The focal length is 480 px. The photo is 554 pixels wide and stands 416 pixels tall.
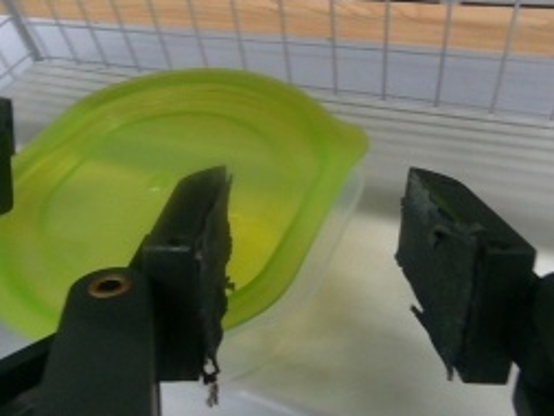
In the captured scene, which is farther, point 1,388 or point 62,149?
point 62,149

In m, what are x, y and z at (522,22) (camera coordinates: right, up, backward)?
(0.176, 0.133, -0.336)

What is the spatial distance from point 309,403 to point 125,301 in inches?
4.03

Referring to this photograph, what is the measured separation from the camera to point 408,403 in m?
0.147

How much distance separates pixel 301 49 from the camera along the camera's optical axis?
28.3cm

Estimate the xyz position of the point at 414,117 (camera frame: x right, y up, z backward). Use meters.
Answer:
(0.067, 0.044, -0.230)

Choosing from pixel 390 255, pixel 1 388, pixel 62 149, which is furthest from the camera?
pixel 390 255

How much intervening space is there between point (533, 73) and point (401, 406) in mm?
188

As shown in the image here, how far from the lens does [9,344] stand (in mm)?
193

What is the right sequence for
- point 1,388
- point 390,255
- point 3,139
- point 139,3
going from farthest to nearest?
point 139,3
point 390,255
point 3,139
point 1,388

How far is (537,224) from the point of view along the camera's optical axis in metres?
0.181

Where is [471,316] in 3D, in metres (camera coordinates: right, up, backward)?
(0.031, -0.017, -0.078)

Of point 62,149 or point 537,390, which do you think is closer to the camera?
point 537,390

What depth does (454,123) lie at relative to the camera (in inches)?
8.80

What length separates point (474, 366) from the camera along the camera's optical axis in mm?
81

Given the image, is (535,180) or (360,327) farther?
(535,180)

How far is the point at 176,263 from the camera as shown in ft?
0.237

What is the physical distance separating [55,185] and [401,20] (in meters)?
0.294

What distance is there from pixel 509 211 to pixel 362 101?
9.2cm

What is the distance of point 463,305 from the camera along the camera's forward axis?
0.079 metres

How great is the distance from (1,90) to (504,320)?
32.1 cm

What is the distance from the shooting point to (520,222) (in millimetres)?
182

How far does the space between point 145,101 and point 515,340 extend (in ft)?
0.430
